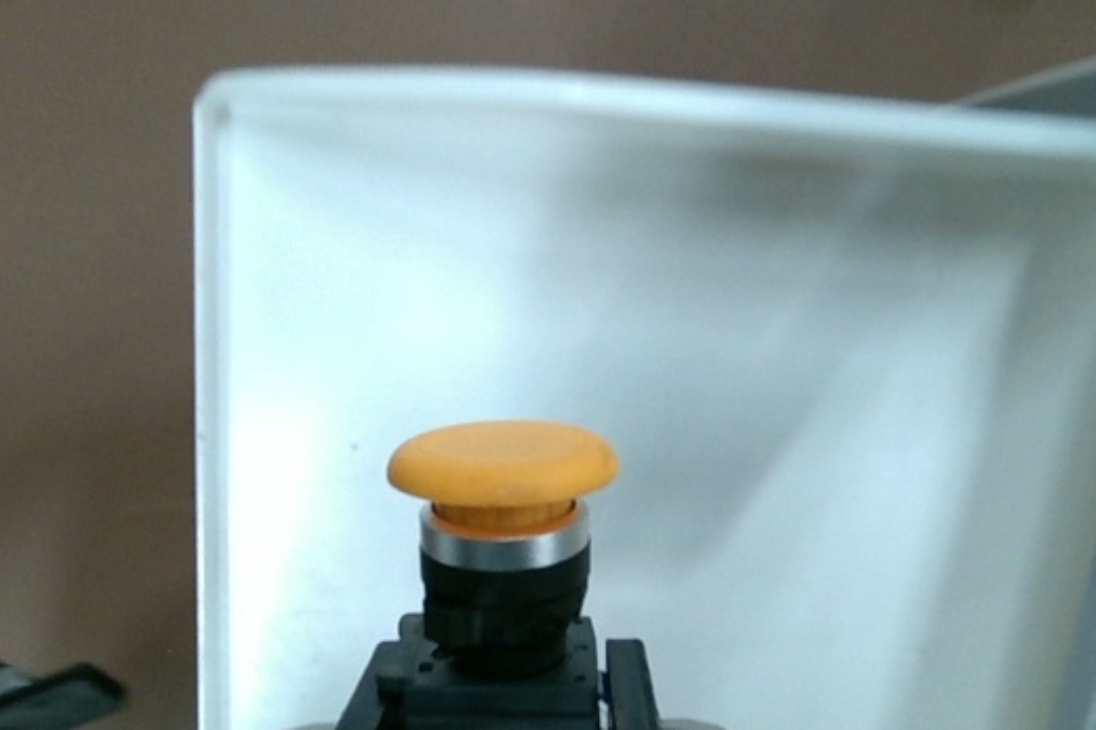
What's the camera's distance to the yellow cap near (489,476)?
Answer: About 13.6 cm.
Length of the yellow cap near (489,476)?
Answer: About 3.9 cm.
